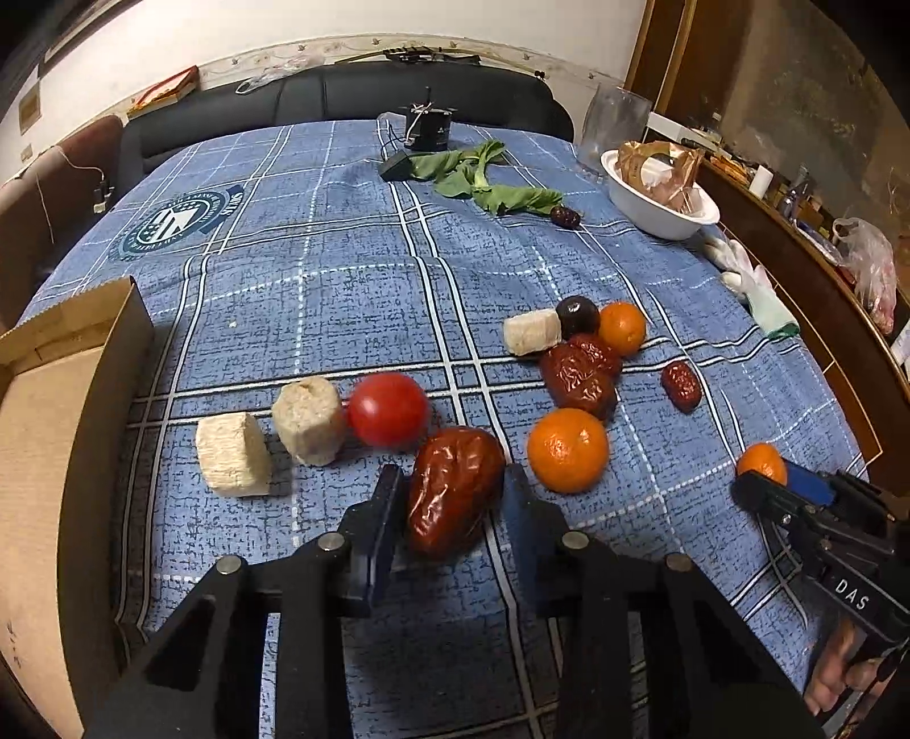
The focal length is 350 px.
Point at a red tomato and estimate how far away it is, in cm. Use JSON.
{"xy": [389, 409], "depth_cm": 11.8}
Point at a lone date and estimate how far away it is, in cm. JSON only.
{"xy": [681, 385], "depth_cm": 16.3}
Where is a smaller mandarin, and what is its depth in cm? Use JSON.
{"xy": [622, 328], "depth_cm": 17.2}
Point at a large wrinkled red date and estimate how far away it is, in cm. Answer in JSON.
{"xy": [455, 489], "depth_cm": 10.5}
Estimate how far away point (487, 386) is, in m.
0.164
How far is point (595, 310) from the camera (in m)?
0.181
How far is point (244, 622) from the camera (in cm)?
5.1
